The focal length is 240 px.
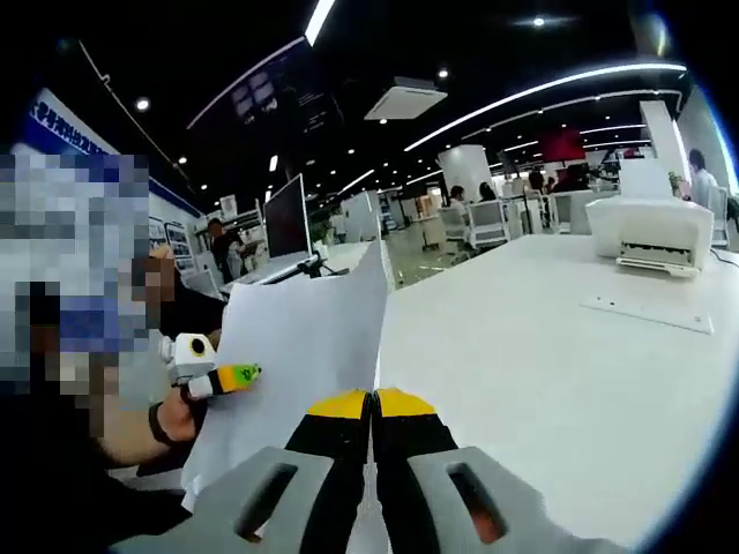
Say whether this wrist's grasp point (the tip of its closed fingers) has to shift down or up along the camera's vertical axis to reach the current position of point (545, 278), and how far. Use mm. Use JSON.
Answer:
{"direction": "up", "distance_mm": 60}

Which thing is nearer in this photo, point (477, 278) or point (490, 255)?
point (477, 278)

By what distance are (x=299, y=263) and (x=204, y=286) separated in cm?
294.9

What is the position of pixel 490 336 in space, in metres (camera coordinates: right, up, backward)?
(0.178, -0.083, -0.324)

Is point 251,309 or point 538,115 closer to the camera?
point 251,309

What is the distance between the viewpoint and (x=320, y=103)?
22.00 inches

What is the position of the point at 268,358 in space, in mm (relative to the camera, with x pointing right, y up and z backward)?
(-105, -80, -226)

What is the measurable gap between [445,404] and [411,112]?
3.828 meters

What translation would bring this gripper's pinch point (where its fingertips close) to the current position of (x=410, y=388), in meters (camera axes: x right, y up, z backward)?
(0.038, -0.075, -0.144)

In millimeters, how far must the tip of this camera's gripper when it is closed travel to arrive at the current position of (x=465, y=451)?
75

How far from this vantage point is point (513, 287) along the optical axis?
45.9 centimetres

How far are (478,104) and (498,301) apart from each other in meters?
4.387

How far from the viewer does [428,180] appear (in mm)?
4894

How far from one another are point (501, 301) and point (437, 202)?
4.974 metres

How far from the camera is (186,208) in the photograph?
3.450 metres

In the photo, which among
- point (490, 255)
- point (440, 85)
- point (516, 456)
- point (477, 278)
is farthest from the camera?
point (440, 85)

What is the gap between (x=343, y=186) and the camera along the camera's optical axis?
4880mm

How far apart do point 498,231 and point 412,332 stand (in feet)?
8.720

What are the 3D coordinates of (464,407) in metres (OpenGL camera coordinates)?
(0.098, -0.131, -0.212)

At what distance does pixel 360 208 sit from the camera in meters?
3.315

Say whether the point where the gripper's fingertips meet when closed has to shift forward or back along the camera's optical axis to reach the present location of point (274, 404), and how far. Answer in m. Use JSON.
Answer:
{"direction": "forward", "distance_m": 0.076}

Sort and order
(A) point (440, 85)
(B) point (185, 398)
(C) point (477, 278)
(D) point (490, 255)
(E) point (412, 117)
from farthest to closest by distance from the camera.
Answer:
(E) point (412, 117) > (A) point (440, 85) > (D) point (490, 255) > (C) point (477, 278) > (B) point (185, 398)

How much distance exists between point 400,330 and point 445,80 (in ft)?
11.626

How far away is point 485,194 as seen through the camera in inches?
105.30

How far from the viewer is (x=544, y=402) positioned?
0.173 m

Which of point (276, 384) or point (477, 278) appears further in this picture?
point (477, 278)

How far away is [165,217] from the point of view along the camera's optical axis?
2.432m
